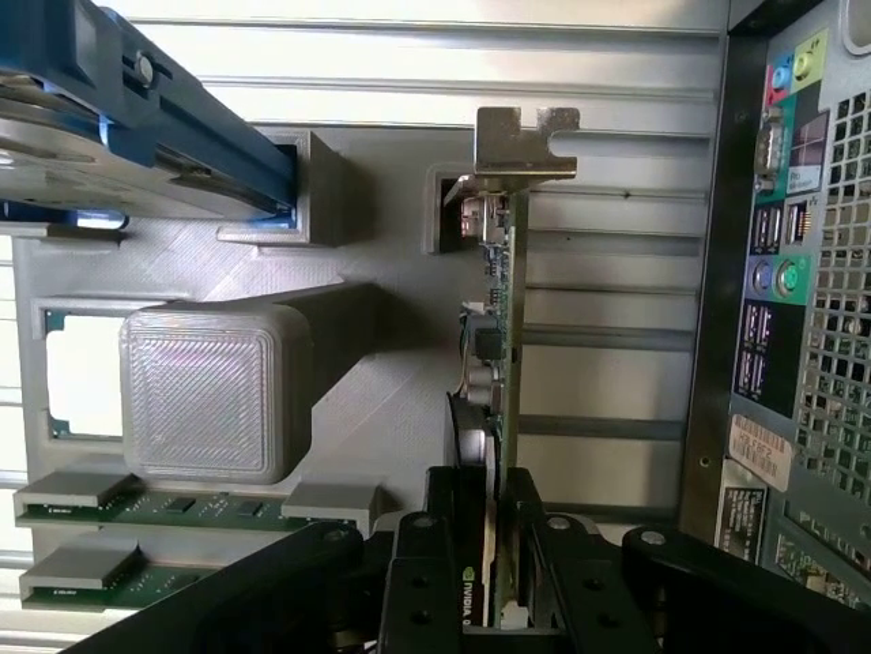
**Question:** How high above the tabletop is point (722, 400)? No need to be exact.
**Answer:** about 20 millimetres

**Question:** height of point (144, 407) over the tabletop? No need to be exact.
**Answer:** about 144 millimetres

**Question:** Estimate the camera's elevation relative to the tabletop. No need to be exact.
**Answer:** about 226 millimetres

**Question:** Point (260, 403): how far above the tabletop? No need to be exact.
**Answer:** about 145 millimetres

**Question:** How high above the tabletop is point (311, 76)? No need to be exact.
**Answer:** about 0 millimetres

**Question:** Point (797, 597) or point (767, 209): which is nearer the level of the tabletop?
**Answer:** point (767, 209)

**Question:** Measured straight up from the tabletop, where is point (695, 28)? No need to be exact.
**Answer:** about 0 millimetres

